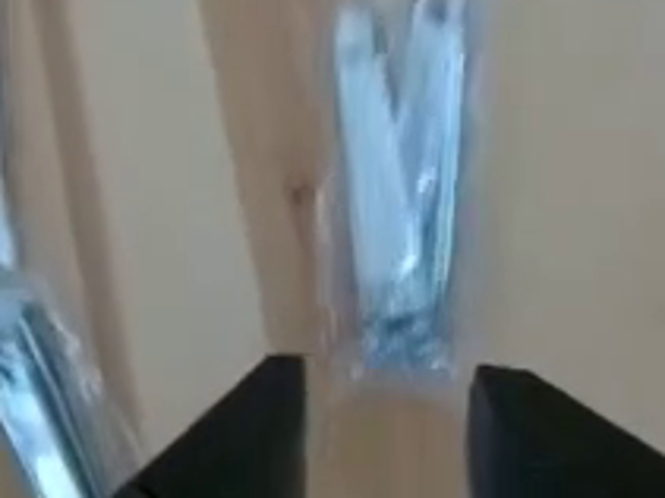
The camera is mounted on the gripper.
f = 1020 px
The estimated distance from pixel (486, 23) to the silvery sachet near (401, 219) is 45 millimeters.
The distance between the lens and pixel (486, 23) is 214 millimeters.
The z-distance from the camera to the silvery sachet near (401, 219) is 219 millimeters.
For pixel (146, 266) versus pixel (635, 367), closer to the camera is pixel (635, 367).
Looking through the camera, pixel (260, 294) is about 229 millimeters away.
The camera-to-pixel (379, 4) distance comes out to 221 millimeters.
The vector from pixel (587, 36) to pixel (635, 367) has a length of 67 millimeters.
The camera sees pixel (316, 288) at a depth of 225 millimeters.
